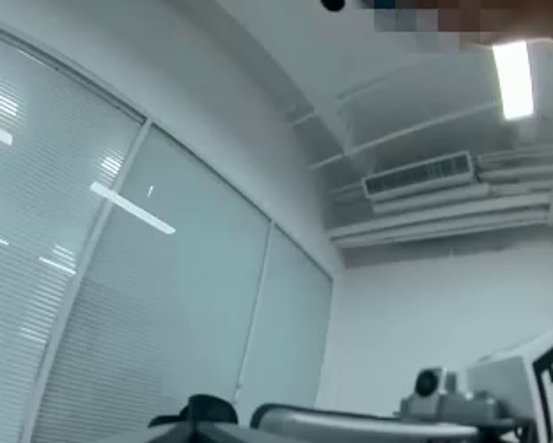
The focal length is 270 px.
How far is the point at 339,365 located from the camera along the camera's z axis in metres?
2.453

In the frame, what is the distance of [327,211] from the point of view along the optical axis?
310.5cm

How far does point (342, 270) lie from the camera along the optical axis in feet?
10.368

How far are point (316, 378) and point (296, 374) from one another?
0.388 metres

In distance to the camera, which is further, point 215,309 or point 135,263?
point 215,309

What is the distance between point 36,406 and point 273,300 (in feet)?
5.441

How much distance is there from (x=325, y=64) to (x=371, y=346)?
248.2cm

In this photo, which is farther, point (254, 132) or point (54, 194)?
point (254, 132)

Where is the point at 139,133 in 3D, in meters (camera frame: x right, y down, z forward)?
(-0.696, -0.512, 1.340)

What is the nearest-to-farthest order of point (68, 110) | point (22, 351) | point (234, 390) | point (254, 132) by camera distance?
point (22, 351), point (68, 110), point (234, 390), point (254, 132)

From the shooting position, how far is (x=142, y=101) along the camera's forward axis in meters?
1.423

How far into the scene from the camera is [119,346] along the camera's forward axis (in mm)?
942

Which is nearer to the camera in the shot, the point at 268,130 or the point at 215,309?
the point at 215,309

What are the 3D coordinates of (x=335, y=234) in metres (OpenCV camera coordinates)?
(0.624, 0.129, 2.986)

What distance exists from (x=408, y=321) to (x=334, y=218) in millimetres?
1327

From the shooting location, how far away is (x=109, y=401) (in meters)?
0.814

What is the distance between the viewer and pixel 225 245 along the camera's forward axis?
167.7 cm

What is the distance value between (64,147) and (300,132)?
230.0 cm

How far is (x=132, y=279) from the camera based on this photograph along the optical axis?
1.090 metres

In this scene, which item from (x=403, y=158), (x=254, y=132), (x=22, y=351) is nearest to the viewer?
(x=22, y=351)

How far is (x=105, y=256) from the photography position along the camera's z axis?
1.013 m

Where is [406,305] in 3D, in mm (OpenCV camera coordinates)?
(1338, 762, 2672)

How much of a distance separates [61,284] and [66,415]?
573 mm
